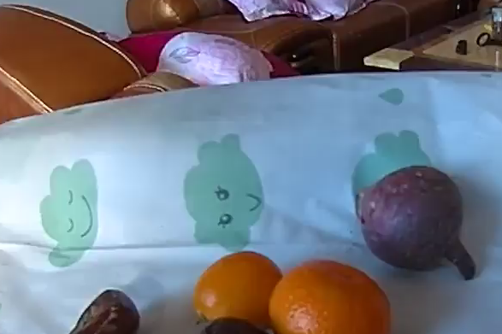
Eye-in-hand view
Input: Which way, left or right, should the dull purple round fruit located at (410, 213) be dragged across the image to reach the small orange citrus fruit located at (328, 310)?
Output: Left
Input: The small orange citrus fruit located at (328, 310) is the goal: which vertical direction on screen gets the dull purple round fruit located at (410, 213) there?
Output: Down
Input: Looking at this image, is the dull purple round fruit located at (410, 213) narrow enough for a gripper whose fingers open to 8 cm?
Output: Yes
